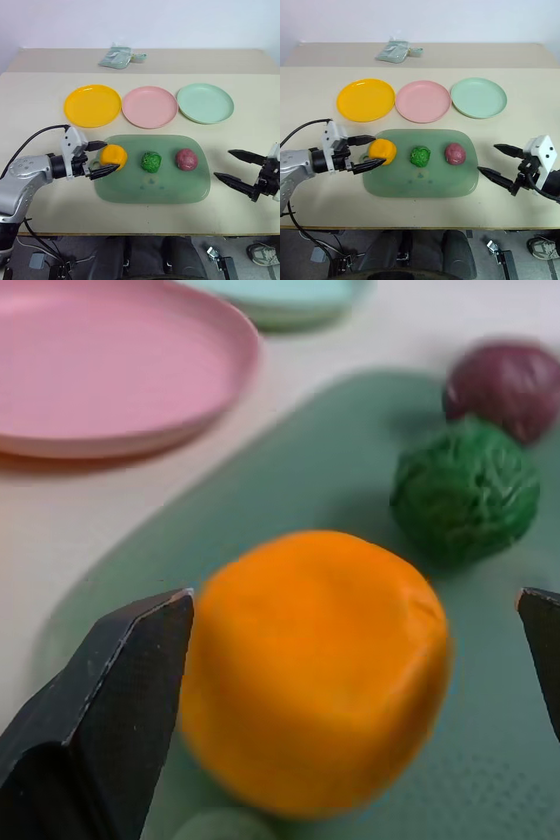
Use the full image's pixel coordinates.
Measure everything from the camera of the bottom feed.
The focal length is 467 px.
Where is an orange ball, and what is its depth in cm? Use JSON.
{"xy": [314, 669], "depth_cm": 9.3}
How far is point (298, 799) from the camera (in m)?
0.097
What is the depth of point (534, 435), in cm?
23.9
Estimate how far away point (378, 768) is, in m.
0.095
